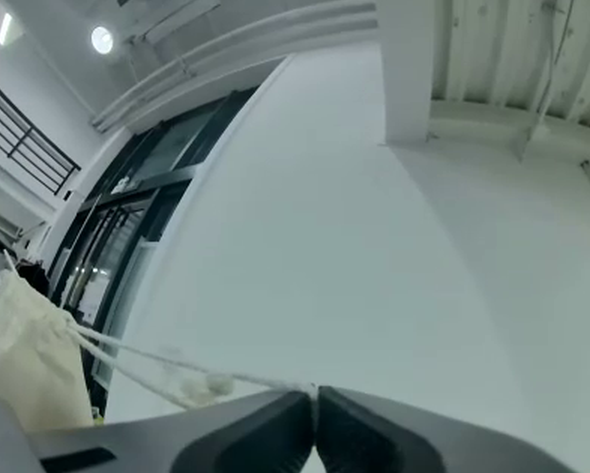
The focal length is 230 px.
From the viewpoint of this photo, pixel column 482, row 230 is 676 millimetres away.
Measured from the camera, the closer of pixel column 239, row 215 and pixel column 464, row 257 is pixel column 464, row 257.
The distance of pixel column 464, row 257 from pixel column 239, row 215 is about 979 millimetres.
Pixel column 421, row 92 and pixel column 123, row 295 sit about 2455 millimetres from each other.
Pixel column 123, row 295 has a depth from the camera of 1701 millimetres.
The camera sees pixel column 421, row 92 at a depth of 804 millimetres.
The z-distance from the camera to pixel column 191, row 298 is 934 millimetres.
